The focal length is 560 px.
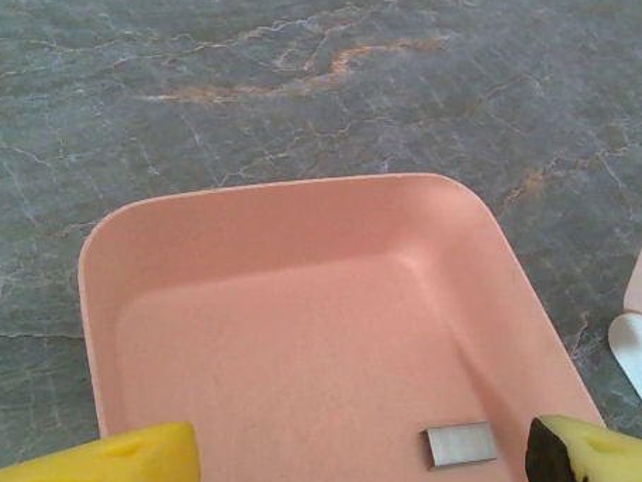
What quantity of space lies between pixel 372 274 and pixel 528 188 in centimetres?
10.8

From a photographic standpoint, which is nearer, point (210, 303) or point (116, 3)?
point (210, 303)

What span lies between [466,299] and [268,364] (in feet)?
0.250

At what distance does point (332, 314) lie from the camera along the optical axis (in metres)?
0.200

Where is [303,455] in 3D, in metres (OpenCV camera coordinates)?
(-0.005, 0.066, 0.171)

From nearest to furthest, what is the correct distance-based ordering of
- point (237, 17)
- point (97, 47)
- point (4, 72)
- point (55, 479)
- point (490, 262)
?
point (55, 479), point (490, 262), point (4, 72), point (97, 47), point (237, 17)

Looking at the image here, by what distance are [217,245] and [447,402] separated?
0.317ft

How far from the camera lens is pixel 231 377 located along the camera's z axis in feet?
0.584

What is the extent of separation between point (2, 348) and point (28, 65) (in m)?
0.115

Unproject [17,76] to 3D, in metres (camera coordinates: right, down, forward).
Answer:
(-0.114, -0.062, 0.215)

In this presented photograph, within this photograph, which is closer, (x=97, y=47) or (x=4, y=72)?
(x=4, y=72)

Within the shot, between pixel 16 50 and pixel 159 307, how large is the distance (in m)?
0.123

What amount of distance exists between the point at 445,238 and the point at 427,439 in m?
0.071

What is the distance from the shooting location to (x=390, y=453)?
0.179 m

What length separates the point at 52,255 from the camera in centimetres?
18.3

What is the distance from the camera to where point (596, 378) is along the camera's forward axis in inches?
8.73

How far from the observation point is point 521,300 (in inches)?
6.94

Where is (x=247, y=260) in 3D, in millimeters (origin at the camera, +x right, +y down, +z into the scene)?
(-25, 7, 191)

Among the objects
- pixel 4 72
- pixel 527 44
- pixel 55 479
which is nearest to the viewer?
pixel 55 479

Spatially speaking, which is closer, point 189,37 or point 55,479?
point 55,479

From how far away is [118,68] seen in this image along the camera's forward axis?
23.2 cm

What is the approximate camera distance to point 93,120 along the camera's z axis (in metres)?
0.215

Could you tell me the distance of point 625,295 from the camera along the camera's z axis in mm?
231
